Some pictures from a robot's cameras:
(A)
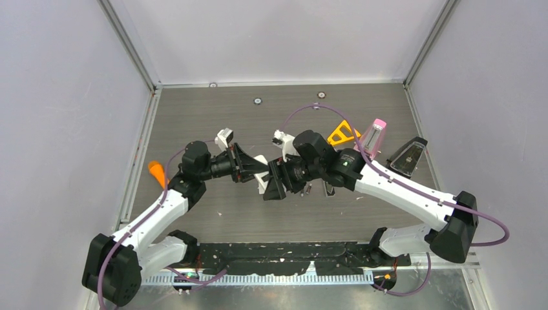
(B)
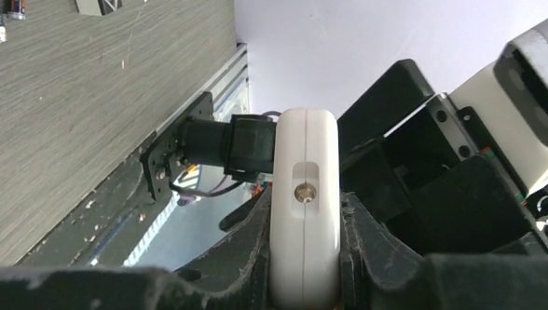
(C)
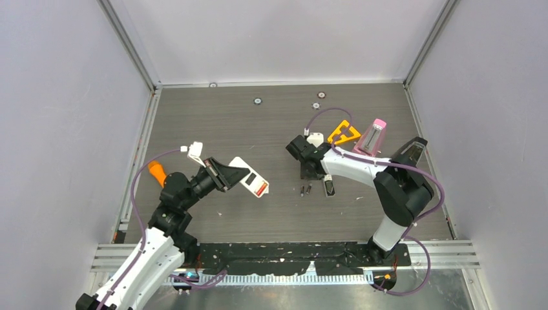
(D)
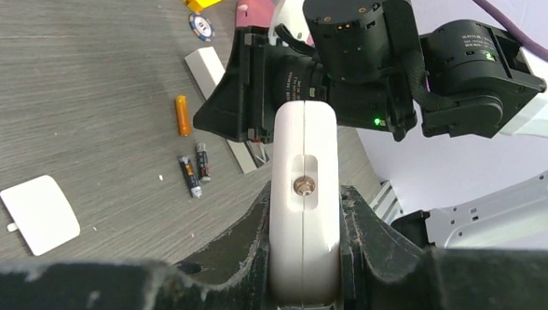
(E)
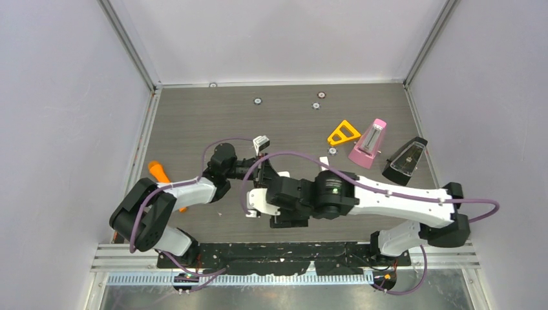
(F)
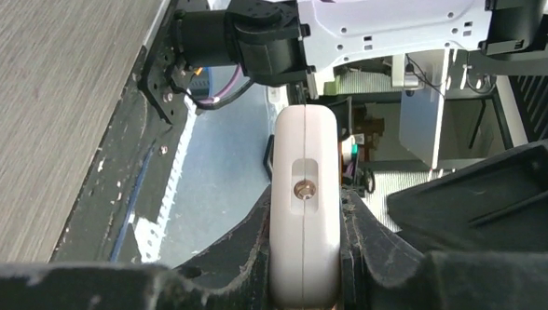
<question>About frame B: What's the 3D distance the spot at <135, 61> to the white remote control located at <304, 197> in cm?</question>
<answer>~40.3 cm</answer>
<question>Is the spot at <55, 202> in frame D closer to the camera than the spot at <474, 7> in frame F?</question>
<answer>Yes</answer>
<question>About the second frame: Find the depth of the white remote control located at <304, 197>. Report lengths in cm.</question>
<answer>~9.5 cm</answer>
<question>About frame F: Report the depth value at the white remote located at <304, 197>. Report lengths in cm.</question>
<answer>~9.7 cm</answer>
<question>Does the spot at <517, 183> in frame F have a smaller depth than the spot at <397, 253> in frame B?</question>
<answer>No</answer>
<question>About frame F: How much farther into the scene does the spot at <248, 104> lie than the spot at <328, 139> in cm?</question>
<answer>~64.1 cm</answer>
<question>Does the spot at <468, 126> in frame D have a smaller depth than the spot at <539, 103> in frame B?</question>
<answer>No</answer>
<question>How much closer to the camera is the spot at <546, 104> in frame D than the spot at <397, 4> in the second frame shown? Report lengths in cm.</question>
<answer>41.5 cm</answer>
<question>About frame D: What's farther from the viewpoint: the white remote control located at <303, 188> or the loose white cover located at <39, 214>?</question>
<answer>The loose white cover</answer>
